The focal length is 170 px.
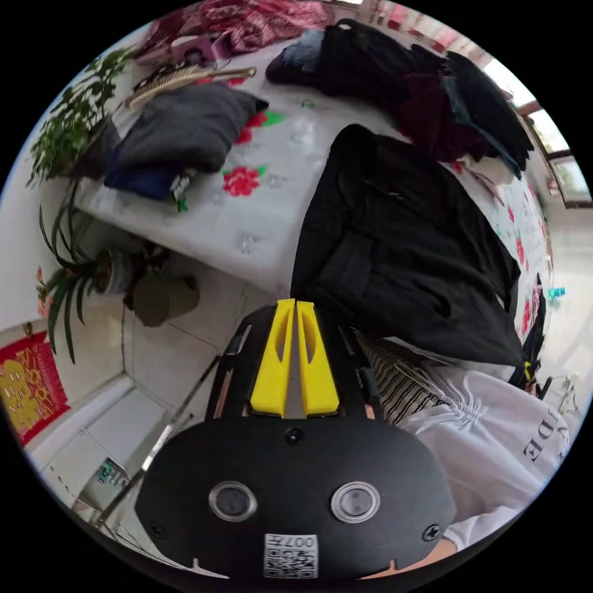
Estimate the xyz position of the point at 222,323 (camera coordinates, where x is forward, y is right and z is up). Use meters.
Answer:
(1.022, -0.486, -0.138)

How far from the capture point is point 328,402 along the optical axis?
6.1cm

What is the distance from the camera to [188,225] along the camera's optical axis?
259mm

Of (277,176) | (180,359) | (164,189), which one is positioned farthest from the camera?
(180,359)

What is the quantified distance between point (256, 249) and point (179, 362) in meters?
1.227

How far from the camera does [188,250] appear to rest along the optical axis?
0.279 metres

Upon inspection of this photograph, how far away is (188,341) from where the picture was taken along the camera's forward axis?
1021 mm

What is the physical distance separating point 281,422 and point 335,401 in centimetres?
2.4

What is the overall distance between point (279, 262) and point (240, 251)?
0.069 m

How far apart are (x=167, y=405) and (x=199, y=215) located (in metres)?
1.658

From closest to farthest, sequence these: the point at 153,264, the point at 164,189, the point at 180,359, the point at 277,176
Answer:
the point at 164,189
the point at 277,176
the point at 153,264
the point at 180,359

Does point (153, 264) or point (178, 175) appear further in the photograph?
point (153, 264)

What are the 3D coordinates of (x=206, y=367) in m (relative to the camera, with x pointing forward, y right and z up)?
(1.048, -0.652, -0.460)

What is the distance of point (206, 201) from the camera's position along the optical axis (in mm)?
258

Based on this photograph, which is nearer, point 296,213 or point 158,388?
point 296,213

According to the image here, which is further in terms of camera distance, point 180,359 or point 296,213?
point 180,359

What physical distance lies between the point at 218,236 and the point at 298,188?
0.534 feet

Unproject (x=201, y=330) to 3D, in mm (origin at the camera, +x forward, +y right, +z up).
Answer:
(1018, -647, -188)

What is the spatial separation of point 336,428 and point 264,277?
0.264 metres

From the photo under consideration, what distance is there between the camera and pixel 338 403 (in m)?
0.061

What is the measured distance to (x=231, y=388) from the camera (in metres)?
0.064

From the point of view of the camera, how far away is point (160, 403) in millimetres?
1070

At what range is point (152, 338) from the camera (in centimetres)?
100.0
